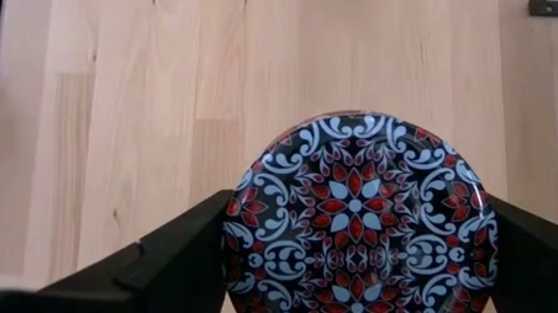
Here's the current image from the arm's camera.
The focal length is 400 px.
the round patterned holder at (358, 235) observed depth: 8.2 cm
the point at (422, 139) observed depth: 8.0 cm
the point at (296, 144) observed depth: 8.3 cm
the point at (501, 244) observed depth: 8.4 cm
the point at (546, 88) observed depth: 34.3 cm
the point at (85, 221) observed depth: 36.6 cm
